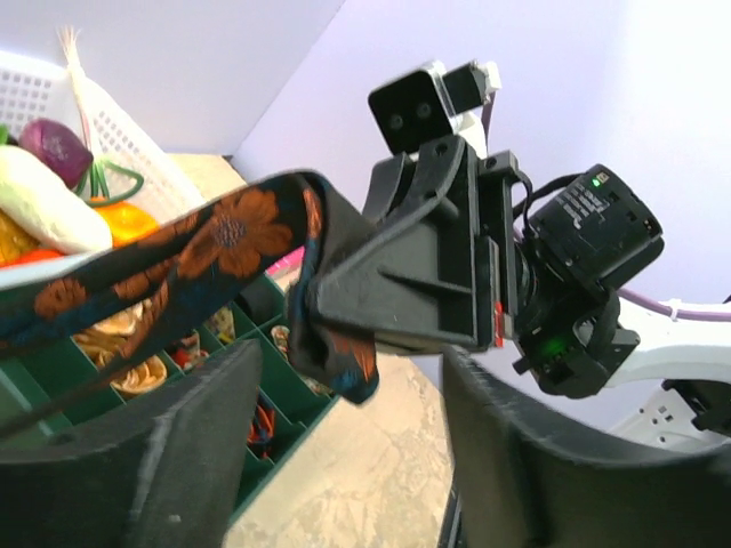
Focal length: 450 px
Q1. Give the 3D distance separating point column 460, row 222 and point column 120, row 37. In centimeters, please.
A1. Straight line: 52.8 cm.

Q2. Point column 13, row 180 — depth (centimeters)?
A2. It's roughly 38.1 cm from the lens.

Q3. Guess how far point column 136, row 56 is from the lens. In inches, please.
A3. 21.8 in, roughly.

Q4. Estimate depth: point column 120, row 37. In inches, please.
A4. 20.4 in, roughly.

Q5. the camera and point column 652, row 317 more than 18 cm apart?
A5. yes

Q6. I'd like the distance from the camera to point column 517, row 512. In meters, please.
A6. I'd say 0.073 m.

